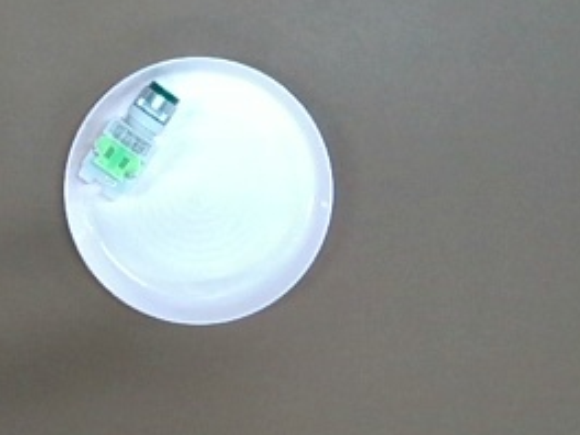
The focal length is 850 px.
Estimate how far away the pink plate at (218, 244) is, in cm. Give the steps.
Actual size ≈ 18.7 cm
Opposite edges: (64, 191), (335, 191)
Apparent size = 335 - 64 = 271 px
Depth = focal length · actual size / apparent size = 850 · 18.7 / 271 = 58.7 cm
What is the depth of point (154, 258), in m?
0.604
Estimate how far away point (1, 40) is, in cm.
59.9
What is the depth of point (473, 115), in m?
0.591
